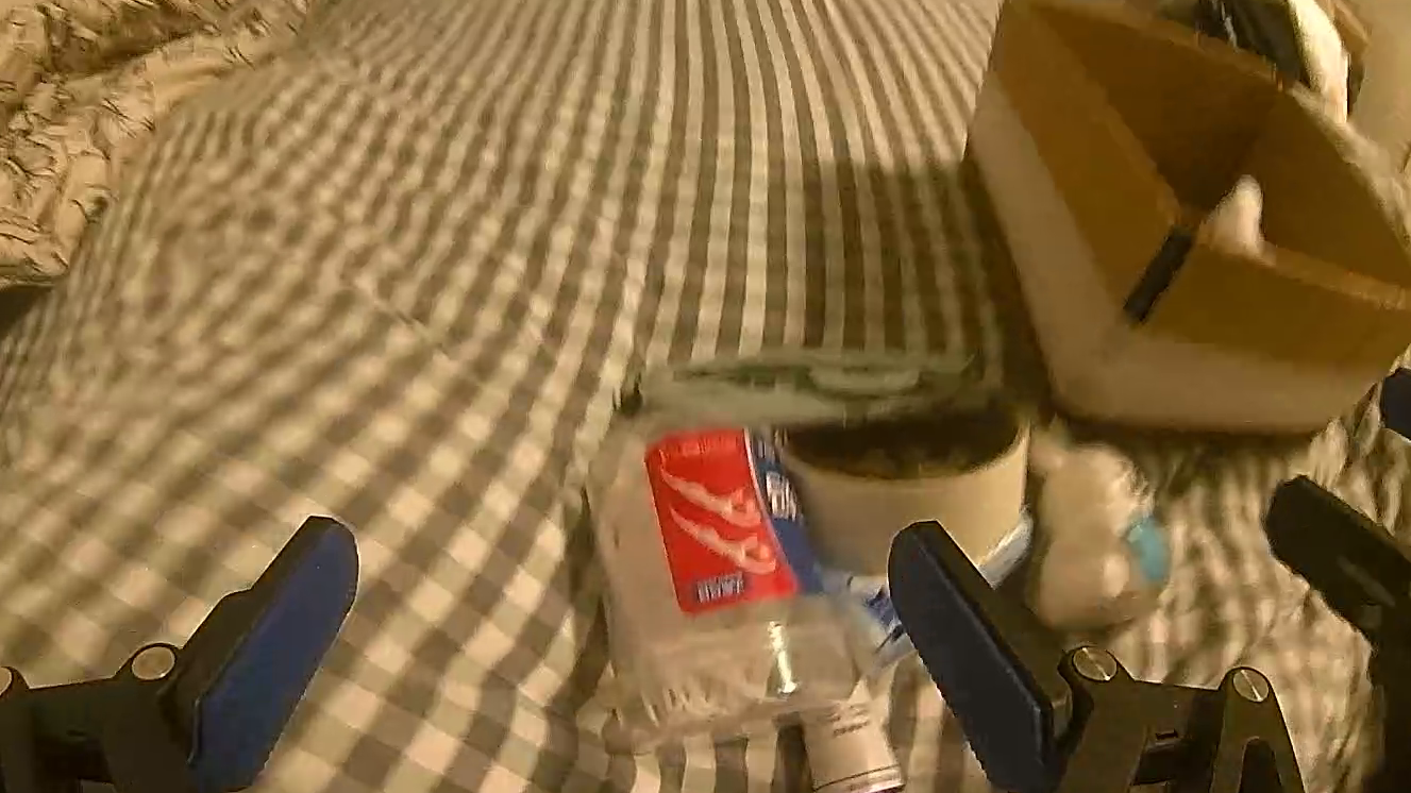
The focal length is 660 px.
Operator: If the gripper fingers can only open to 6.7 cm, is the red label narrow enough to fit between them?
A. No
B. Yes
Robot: B. Yes
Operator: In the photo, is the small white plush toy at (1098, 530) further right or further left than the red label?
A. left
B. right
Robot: B. right
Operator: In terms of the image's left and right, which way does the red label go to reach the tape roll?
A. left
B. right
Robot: B. right
